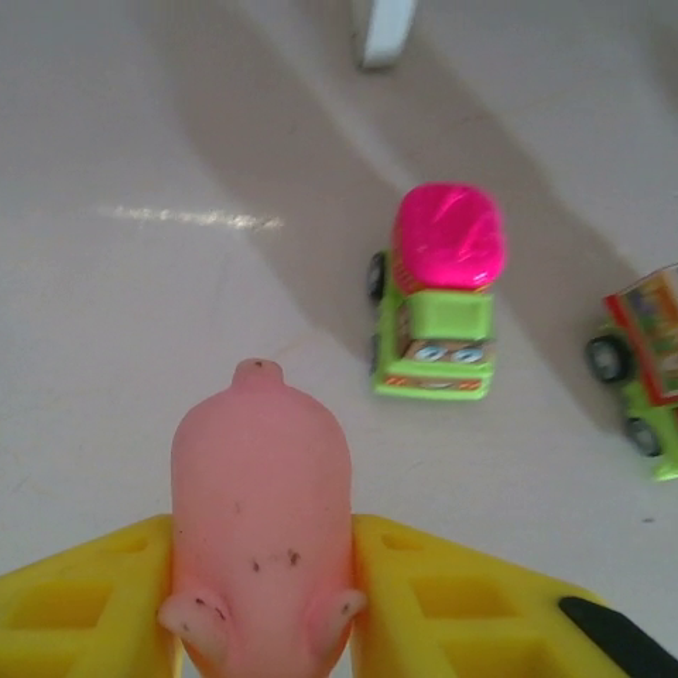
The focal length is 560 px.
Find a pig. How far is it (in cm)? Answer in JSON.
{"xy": [263, 603], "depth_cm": 7.3}
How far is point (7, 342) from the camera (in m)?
0.161
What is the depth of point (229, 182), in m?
0.176
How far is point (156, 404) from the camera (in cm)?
15.5
